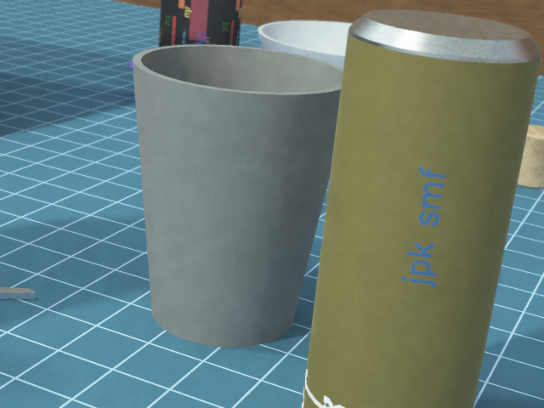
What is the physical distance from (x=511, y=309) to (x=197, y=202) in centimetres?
15.9

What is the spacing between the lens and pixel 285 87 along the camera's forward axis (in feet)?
1.239

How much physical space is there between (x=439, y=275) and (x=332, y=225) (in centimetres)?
3.4

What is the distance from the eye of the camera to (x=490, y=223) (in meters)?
0.255

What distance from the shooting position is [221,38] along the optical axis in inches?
30.48

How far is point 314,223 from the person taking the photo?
0.349 metres

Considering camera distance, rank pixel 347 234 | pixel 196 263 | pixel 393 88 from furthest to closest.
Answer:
pixel 196 263
pixel 347 234
pixel 393 88

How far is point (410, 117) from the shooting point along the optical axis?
24.1 cm

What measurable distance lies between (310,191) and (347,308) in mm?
77

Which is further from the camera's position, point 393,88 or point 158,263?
point 158,263

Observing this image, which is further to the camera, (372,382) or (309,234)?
(309,234)

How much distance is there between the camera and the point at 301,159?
32.4 cm

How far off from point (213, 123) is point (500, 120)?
10.4 centimetres

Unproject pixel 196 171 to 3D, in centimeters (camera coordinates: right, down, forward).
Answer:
(-2.6, -1.1, 32.0)

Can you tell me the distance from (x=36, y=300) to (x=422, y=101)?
0.197 metres

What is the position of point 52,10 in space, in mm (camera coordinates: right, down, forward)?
(-237, -208, 1012)

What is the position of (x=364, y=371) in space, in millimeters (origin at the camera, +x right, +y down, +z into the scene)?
(26, 48, 268)

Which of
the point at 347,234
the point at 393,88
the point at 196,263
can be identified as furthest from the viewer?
the point at 196,263

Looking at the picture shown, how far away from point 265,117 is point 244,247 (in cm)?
5.0

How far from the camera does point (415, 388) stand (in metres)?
0.266

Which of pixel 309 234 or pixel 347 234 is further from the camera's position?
pixel 309 234

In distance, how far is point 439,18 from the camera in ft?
0.875

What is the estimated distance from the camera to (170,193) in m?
0.330
